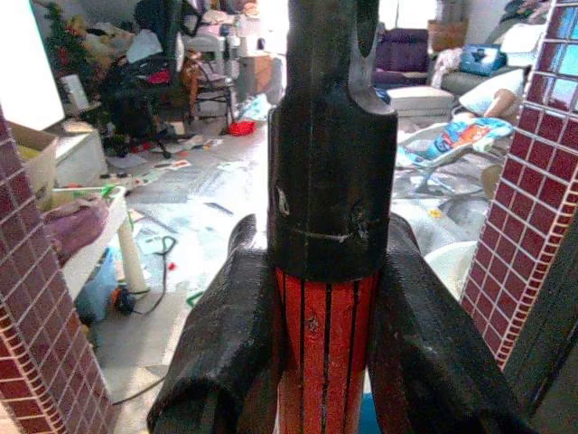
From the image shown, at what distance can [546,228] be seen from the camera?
0.64 meters

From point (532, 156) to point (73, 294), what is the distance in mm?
975

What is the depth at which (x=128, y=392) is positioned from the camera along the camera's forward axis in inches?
37.12

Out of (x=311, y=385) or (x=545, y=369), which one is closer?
(x=311, y=385)

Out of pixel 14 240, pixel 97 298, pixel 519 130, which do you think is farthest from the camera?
pixel 97 298

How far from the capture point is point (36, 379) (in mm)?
602

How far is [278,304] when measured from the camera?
0.07 metres

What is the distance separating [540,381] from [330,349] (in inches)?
38.90

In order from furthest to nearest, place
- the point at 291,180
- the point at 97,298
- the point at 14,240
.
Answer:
the point at 97,298, the point at 14,240, the point at 291,180

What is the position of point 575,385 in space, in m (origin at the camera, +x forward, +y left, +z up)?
(0.762, -0.604, -0.359)

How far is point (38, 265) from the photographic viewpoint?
2.047 feet

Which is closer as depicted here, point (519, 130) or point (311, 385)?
point (311, 385)

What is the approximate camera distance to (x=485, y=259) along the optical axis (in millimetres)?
796

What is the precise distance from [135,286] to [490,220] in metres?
1.06

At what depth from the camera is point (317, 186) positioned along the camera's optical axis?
6.1cm

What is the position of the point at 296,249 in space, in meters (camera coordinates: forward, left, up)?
(0.065, -0.001, -0.006)

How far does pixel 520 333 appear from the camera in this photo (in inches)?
28.52

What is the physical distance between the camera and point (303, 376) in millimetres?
78

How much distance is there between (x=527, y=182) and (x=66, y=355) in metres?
0.93

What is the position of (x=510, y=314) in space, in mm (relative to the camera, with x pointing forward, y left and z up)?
(727, -447, -200)

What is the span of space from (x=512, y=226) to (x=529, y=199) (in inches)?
2.67

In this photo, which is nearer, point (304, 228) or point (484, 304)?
point (304, 228)
